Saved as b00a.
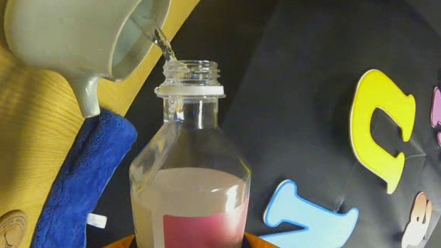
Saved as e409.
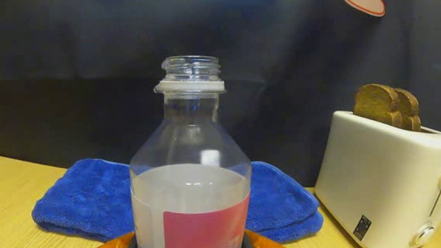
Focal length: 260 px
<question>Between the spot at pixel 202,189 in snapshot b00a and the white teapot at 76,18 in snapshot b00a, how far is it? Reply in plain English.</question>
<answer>It's about 101 mm.</answer>
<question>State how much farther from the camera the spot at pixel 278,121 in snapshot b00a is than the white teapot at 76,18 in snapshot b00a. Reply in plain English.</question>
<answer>Estimated 422 mm.</answer>
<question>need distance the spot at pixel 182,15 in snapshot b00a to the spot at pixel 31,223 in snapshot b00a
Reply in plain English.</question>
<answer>My estimate is 509 mm.</answer>
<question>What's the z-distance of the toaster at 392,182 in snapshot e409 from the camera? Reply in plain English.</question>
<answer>Roughly 206 mm from the viewpoint.</answer>
